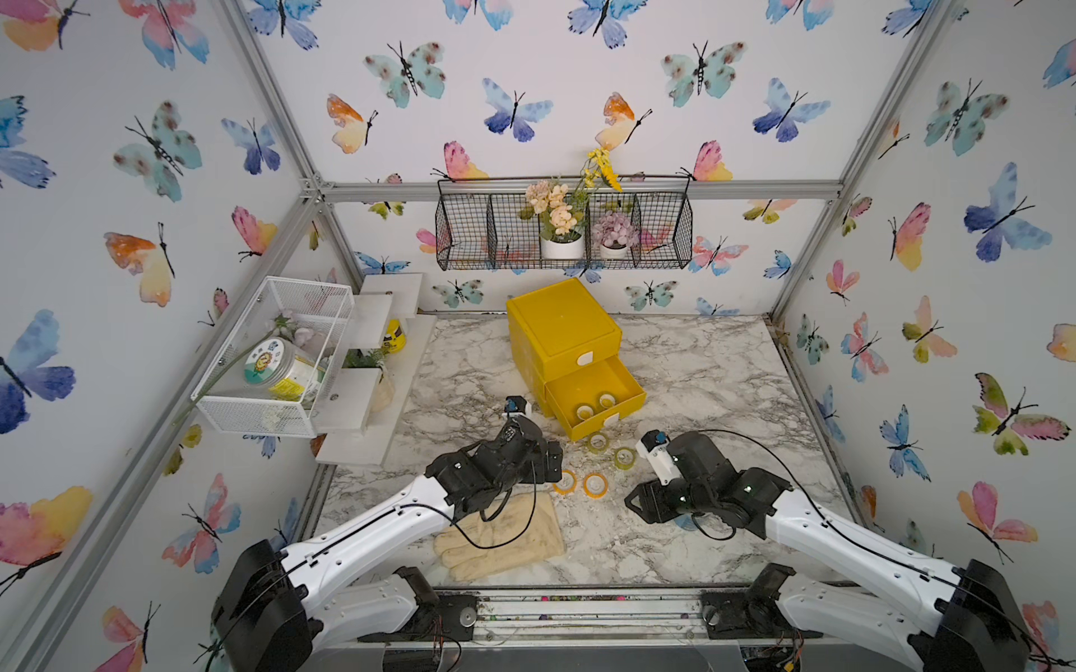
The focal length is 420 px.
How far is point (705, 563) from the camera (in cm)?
81.6
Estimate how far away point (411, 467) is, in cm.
94.1
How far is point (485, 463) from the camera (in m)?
0.602
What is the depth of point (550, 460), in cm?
71.9
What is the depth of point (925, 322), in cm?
76.2
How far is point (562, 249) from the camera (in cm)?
94.1
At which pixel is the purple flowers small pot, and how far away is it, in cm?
(613, 232), 88.7 cm
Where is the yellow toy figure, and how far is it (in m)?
(397, 340), 1.095 m
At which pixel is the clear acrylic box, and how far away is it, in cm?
(275, 373), 63.3 cm
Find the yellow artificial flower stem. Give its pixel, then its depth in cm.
(596, 168), 83.8 cm
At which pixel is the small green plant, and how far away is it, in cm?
(353, 359), 97.5 cm
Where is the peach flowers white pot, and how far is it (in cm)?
(557, 208), 81.9 cm
